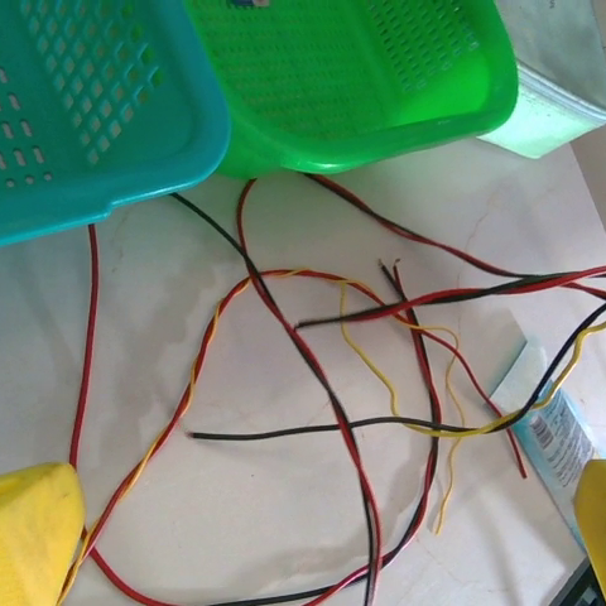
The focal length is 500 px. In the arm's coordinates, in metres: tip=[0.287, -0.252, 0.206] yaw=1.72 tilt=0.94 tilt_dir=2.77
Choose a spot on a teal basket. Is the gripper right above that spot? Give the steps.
Teal basket: pixel (65, 110)
Spot straight below the gripper: (111, 477)
Offset right in the image ≈ -0.051 m
Offset up in the image ≈ 0.182 m
Image right, in the arm's axes = (cos(yaw), sin(yaw)) = (cos(1.72), sin(1.72)) = (-0.149, 0.989)
Image up, in the arm's axes = (-sin(yaw), cos(yaw)) = (-0.989, -0.149)
Move = offset right × image right + offset up × image up = -0.051 × (-0.149, 0.989) + 0.182 × (-0.989, -0.149) = (-0.172, -0.078) m
Goal = tip + move = (0.287, -0.252) + (-0.172, -0.078) = (0.115, -0.330) m
Length of the move = √((-0.172)² + (-0.078)²) = 0.189 m
Lined up (within 0.02 m)? 0.189 ≥ 0.02, so no
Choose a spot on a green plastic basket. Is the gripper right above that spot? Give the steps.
Green plastic basket: pixel (340, 85)
Spot straight below the gripper: (111, 477)
Offset right in the image ≈ 0.131 m
Offset up in the image ≈ 0.291 m
Image right, in the arm's axes = (cos(yaw), sin(yaw)) = (cos(1.72), sin(1.72)) = (-0.149, 0.989)
Image up, in the arm's axes = (-sin(yaw), cos(yaw)) = (-0.989, -0.149)
Move = offset right × image right + offset up × image up = 0.131 × (-0.149, 0.989) + 0.291 × (-0.989, -0.149) = (-0.307, 0.086) m
Goal = tip + move = (0.287, -0.252) + (-0.307, 0.086) = (-0.020, -0.166) m
Length of the move = √((-0.307)² + 0.086²) = 0.319 m
Lined up (within 0.02 m)? 0.319 ≥ 0.02, so no
